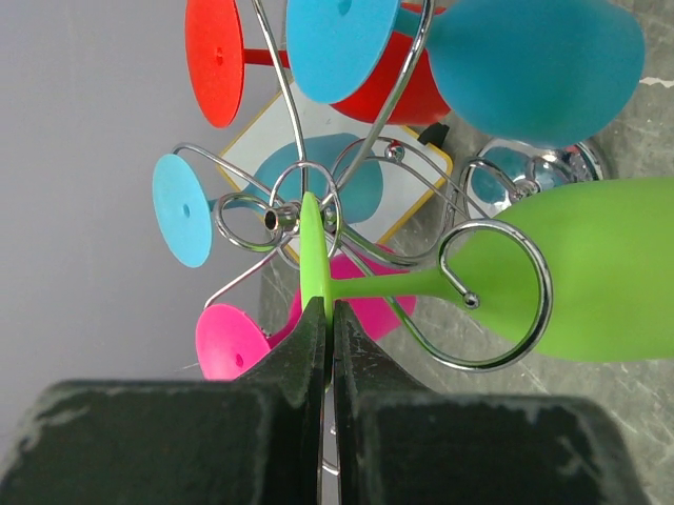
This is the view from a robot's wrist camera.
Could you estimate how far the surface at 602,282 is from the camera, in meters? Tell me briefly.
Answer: From the viewpoint of this photo, the surface at 602,282 is 0.141m away.
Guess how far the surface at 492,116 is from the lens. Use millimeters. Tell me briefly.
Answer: The camera sees the surface at 492,116 at a depth of 202mm.
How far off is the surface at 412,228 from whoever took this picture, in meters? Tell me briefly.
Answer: The surface at 412,228 has a depth from the camera of 0.550m.
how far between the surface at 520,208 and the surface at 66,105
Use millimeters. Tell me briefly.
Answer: A string stretched from the surface at 520,208 to the surface at 66,105 would measure 560mm.
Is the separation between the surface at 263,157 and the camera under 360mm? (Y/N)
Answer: N
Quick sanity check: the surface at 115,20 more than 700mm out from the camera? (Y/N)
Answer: N
